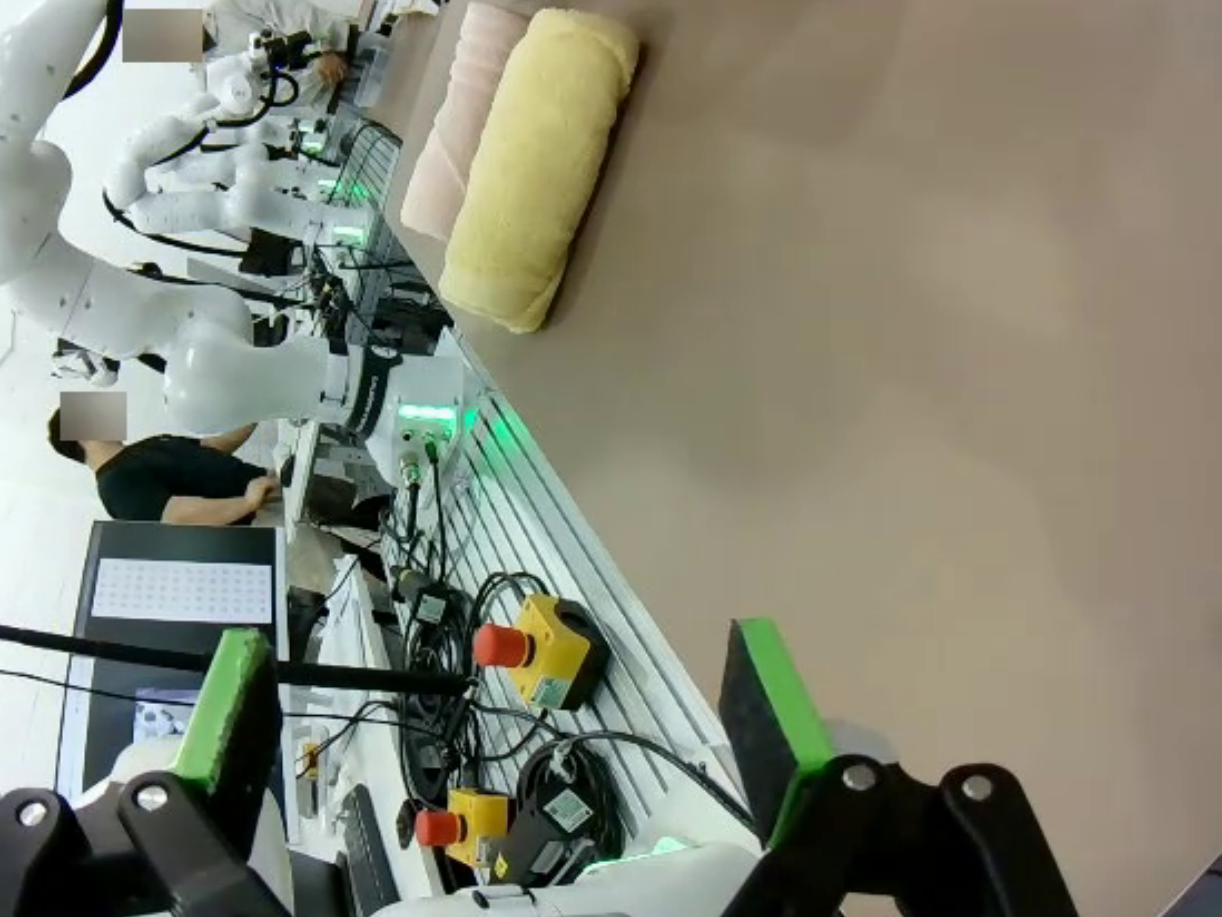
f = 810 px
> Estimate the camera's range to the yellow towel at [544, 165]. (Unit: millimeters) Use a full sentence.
From where the picture was taken, the yellow towel at [544, 165] is about 488 millimeters away.
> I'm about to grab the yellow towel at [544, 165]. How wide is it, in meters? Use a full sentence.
Width-wise, the yellow towel at [544, 165] comes in at 0.081 meters.
